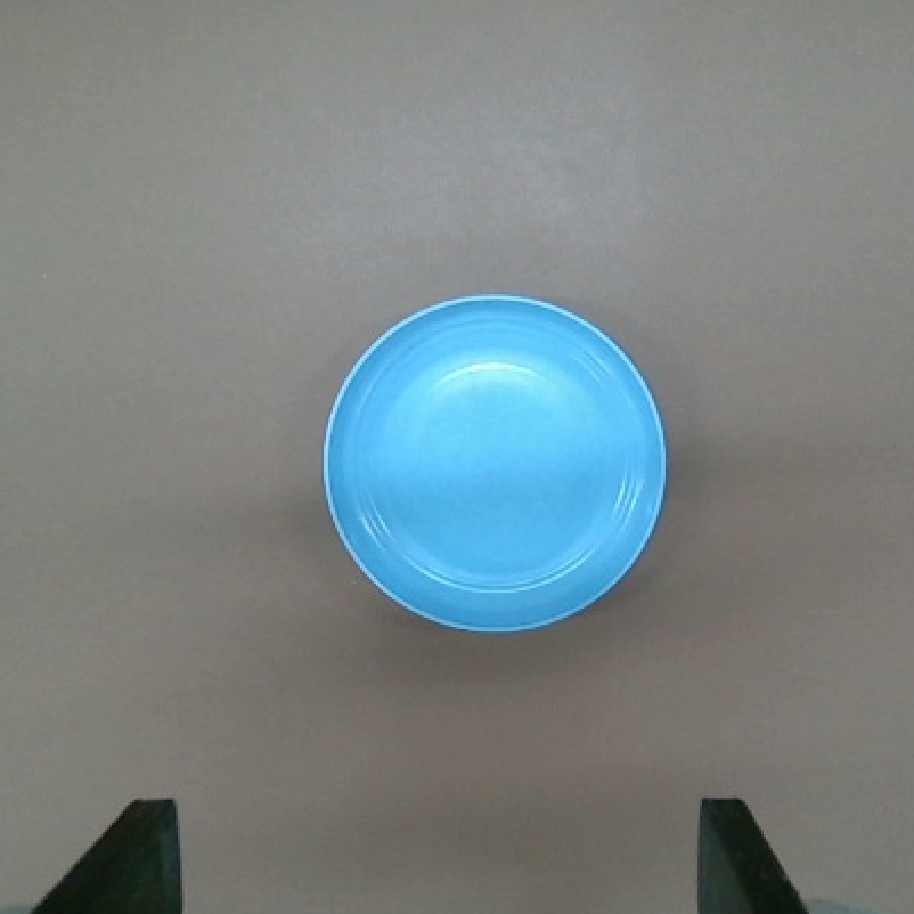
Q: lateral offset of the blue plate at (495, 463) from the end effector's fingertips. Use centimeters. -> 0.9 right
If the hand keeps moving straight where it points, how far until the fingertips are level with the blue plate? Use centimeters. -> 36.4
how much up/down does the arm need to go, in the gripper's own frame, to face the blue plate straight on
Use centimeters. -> 4.2 up
